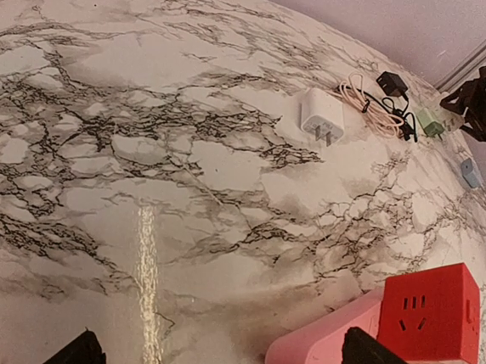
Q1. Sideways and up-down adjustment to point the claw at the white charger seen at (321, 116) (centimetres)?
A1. right by 9.1 / up by 5.6

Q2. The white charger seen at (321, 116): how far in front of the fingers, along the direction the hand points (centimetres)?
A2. 19.0

